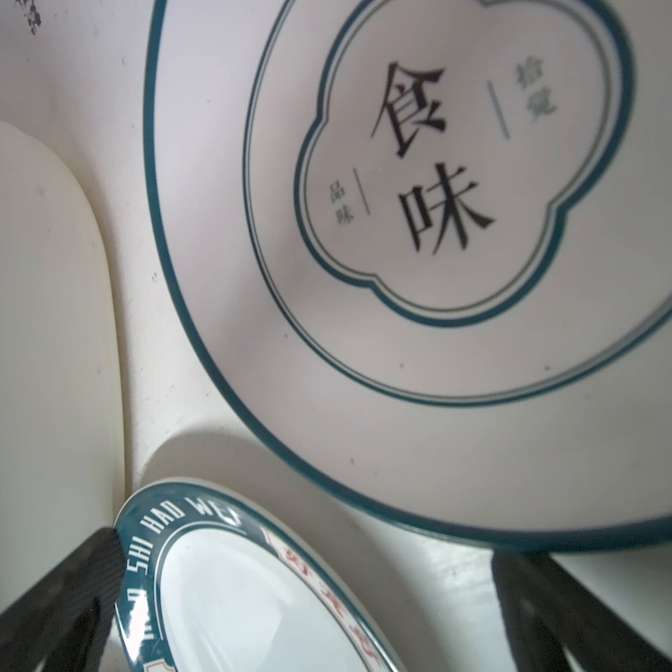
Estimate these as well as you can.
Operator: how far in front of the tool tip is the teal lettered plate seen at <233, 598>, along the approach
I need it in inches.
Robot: 1.5 inches
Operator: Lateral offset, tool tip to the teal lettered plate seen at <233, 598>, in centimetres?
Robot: Left: 3.1 centimetres
